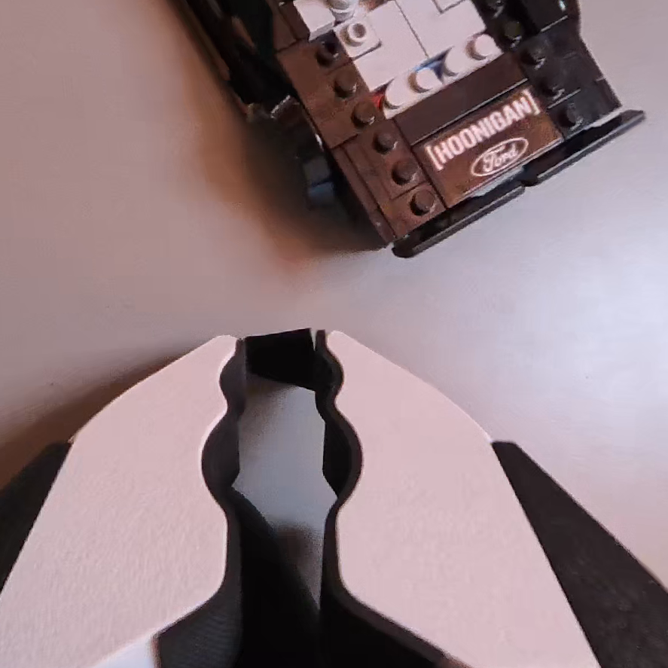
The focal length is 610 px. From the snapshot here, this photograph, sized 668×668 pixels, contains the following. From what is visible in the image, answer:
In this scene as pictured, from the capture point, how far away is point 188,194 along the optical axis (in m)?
0.158

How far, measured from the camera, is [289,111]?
0.467ft

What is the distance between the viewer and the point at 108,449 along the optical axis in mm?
90

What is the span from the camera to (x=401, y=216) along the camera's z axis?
137 mm

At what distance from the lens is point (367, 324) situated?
0.162m

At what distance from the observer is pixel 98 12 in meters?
0.159

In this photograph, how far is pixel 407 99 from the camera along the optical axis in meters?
0.144
